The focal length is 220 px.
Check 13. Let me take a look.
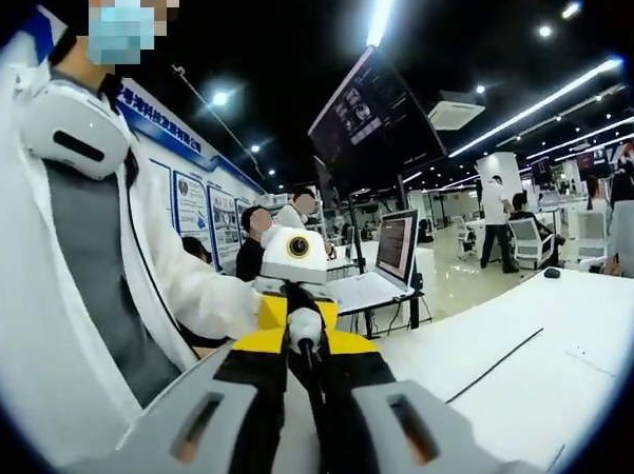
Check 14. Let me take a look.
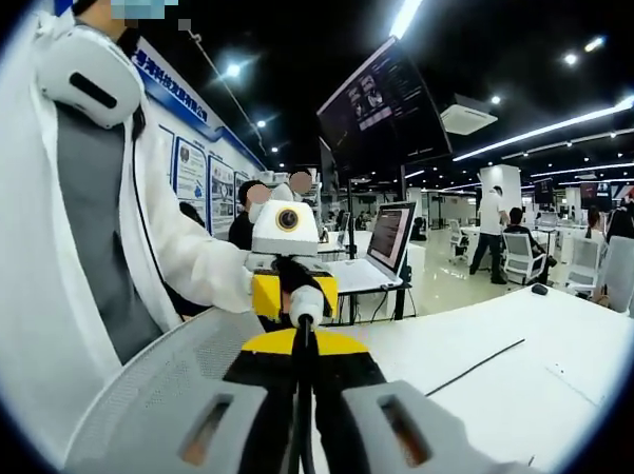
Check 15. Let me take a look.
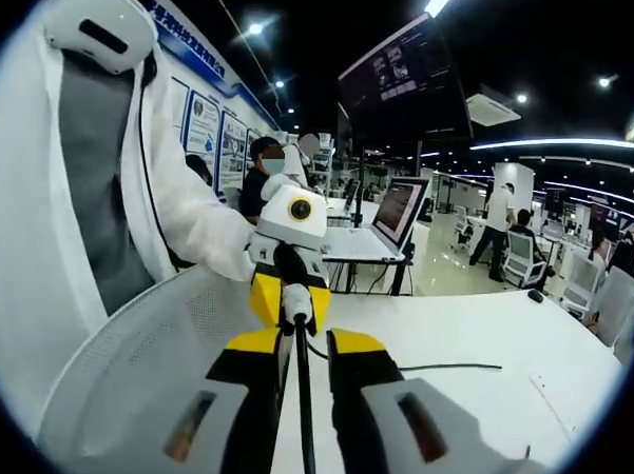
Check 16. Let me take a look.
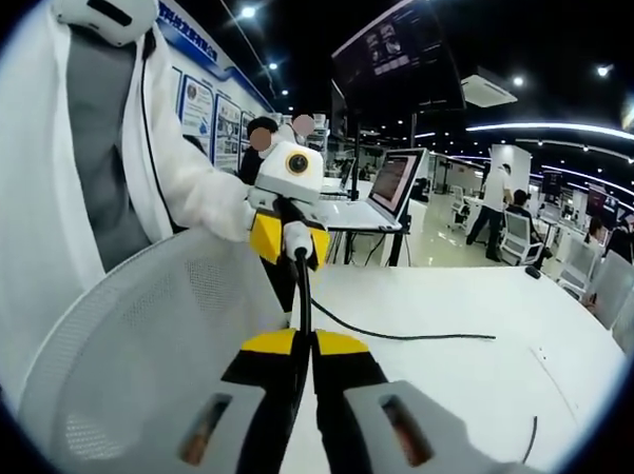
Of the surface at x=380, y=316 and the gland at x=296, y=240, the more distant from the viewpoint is the surface at x=380, y=316.
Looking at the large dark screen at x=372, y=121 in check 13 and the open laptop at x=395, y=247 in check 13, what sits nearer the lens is the large dark screen.
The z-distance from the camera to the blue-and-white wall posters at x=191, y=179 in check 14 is 2.06m.
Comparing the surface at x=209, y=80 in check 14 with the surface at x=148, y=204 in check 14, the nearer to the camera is the surface at x=148, y=204 in check 14.
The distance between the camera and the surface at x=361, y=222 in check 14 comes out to 4.96m.
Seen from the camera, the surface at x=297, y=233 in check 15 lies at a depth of 0.25m.
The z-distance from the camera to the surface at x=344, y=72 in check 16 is 0.75m.
